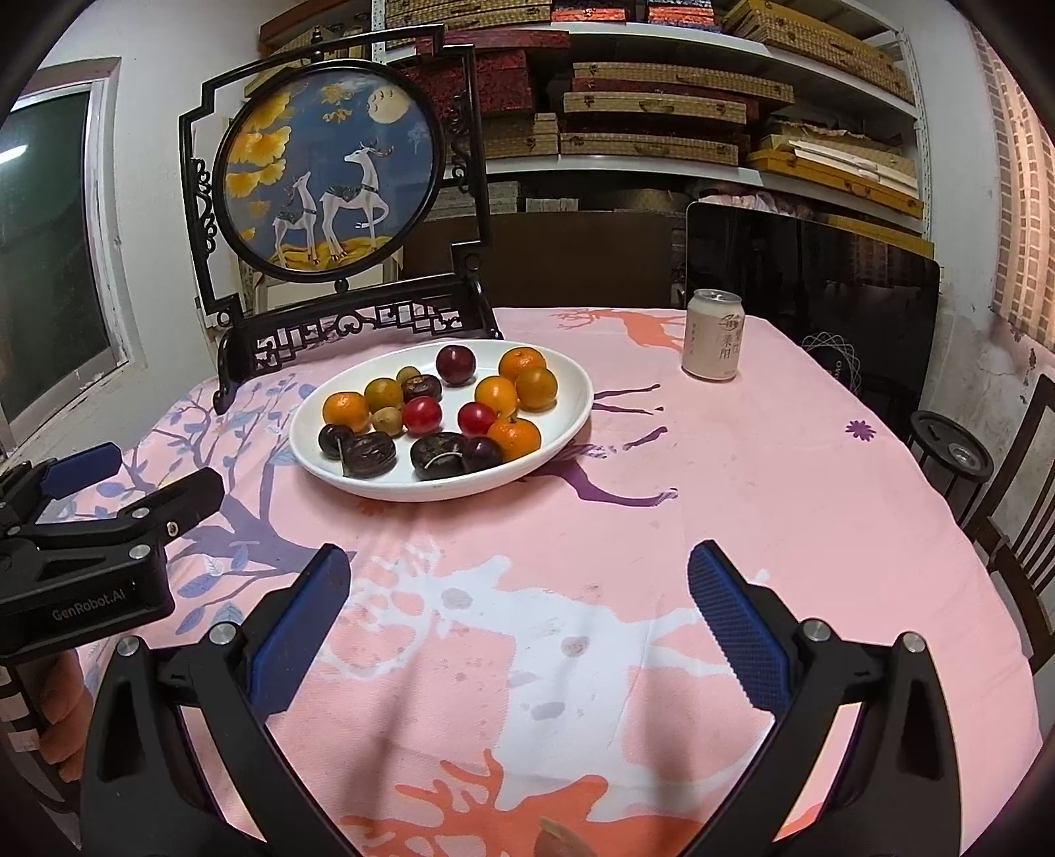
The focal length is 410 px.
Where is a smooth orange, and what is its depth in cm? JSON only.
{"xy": [496, 391], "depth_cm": 32.9}
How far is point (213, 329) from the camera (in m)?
1.136
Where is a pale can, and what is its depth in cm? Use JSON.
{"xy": [709, 352], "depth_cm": 38.7}
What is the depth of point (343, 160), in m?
0.386
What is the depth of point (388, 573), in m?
0.215
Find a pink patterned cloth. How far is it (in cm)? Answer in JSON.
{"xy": [518, 658], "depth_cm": 17.1}
